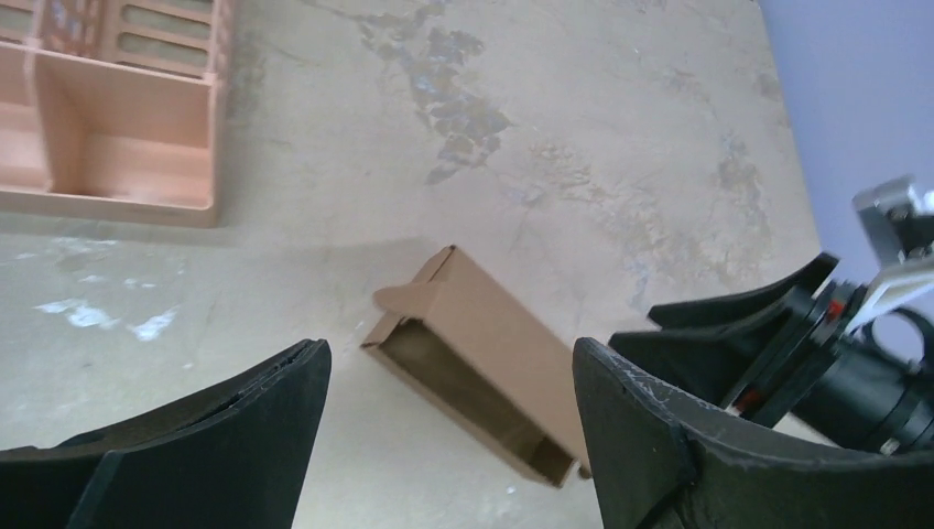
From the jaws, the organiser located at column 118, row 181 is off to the left as seen in the photo.
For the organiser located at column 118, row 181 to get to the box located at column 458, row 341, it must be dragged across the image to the right.
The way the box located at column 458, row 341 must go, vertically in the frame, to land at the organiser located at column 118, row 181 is up.
